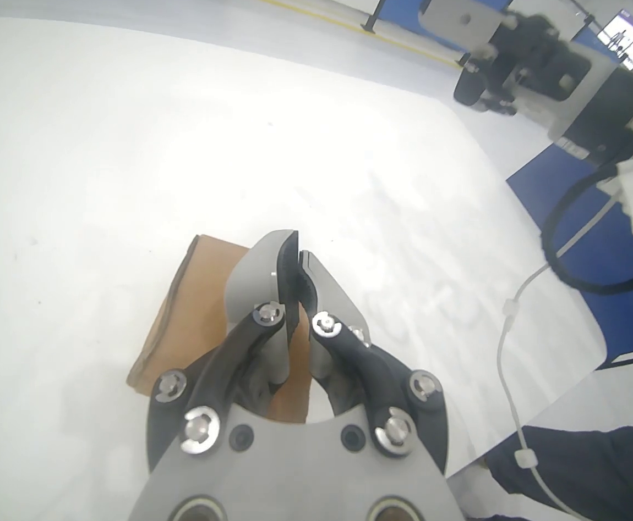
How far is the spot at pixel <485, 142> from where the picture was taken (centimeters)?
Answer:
274.3
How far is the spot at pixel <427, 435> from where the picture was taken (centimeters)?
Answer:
6.7
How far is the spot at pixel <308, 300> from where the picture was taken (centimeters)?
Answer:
11.2
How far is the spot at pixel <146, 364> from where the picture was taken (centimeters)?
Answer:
11.6
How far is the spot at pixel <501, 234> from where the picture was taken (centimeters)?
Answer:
43.1
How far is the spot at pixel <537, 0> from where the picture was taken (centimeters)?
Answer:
268.5
